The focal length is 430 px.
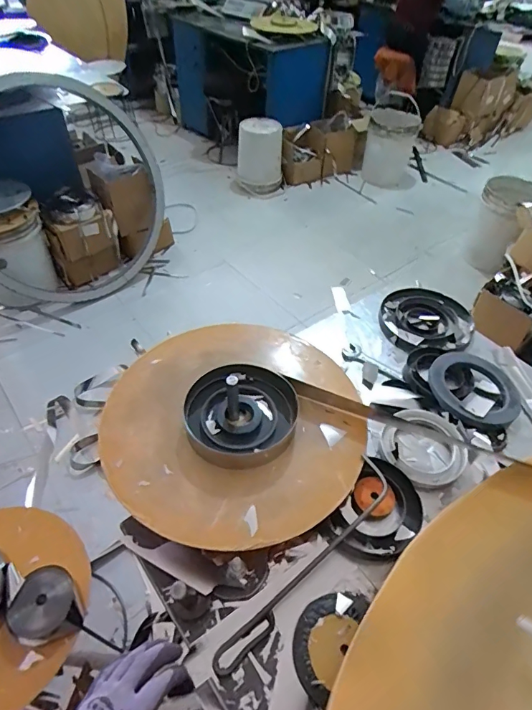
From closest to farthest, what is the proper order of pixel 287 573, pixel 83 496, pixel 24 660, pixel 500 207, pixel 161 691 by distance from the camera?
pixel 161 691 < pixel 287 573 < pixel 24 660 < pixel 83 496 < pixel 500 207

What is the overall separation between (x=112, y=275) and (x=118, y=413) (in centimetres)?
166.6

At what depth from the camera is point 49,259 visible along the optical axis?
2008mm

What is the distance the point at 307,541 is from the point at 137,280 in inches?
74.39

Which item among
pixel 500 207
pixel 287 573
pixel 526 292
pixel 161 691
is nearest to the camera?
pixel 161 691

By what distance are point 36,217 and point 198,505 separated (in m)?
1.754

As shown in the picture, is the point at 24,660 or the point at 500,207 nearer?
the point at 24,660

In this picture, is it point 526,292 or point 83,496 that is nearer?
point 83,496

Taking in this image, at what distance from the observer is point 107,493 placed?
1404 mm

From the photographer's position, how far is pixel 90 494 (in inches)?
54.89

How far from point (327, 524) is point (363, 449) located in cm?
11.8

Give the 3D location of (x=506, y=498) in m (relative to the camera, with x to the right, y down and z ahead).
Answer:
(0.314, 0.188, 0.559)

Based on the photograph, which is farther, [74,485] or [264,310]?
[264,310]

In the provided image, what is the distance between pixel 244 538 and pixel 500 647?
1.005ft

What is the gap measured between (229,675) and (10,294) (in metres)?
1.953

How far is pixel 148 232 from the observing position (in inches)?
84.53

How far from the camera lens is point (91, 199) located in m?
1.927

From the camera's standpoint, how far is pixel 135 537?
1.906ft

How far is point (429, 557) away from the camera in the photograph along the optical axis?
20.56 inches

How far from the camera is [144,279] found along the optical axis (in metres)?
2.226

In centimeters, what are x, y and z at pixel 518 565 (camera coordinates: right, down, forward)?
(30.5, 25.4, 51.7)

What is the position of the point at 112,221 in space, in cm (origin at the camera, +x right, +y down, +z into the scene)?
(-71.8, -62.4, 200.9)

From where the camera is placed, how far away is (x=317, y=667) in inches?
19.94
